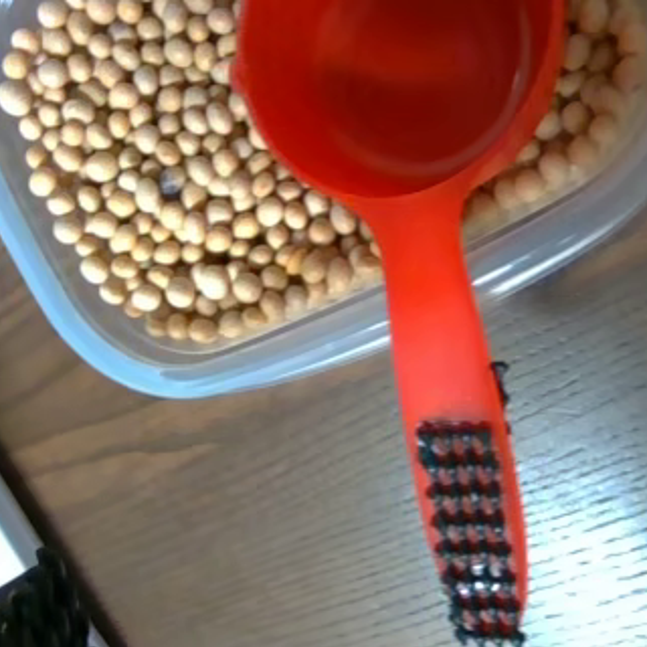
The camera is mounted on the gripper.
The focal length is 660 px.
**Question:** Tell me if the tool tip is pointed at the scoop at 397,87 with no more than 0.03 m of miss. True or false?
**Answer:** False.

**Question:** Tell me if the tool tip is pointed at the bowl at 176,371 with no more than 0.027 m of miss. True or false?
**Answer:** False.

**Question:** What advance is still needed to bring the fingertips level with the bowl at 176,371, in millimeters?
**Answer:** 70 mm along the approach axis.

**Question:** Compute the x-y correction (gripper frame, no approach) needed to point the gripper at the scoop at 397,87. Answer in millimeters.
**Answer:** It's 3 mm right and 66 mm up.

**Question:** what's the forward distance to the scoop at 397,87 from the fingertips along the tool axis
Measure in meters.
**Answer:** 0.079 m from the fingertips.

